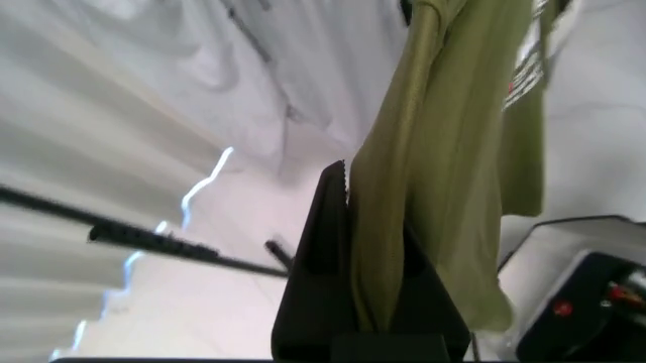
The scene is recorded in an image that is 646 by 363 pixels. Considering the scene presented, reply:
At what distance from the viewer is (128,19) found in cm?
45.3

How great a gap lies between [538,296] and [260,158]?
2.277 ft

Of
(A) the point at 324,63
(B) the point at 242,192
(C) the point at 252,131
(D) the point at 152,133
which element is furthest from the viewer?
(B) the point at 242,192

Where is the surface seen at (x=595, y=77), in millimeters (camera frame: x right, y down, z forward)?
(860, -334, 1018)

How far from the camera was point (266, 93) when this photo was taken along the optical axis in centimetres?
59.4

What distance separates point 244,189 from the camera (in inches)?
55.62

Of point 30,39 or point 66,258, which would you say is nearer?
point 30,39

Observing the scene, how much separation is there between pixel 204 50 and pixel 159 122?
29.70 inches

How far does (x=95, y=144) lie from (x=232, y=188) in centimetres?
53.5

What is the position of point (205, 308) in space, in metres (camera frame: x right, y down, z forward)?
(-0.453, 0.490, 1.276)

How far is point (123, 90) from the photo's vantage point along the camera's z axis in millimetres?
1038

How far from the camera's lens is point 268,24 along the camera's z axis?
0.455m

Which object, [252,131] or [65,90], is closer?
[252,131]

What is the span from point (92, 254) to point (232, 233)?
0.590 meters

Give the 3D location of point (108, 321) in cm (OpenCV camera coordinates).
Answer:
(-95.2, 61.9, 145.1)

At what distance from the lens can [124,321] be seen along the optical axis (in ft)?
4.640

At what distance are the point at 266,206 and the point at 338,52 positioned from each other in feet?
3.076

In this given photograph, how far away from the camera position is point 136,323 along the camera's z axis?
54.43 inches

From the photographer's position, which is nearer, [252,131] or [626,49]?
[252,131]

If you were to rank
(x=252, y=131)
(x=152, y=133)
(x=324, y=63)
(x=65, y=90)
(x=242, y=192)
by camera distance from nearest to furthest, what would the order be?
(x=324, y=63), (x=252, y=131), (x=65, y=90), (x=152, y=133), (x=242, y=192)

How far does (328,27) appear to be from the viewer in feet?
1.415

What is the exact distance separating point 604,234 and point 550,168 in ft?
1.170

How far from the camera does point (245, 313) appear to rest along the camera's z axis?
1198mm
